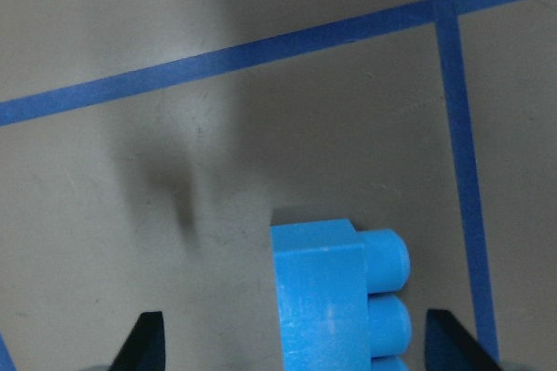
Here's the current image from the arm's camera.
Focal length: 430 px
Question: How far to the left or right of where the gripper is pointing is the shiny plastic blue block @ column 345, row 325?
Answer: It's 2.2 cm right.

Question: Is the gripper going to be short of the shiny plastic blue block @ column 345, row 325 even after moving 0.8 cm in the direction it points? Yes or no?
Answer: yes

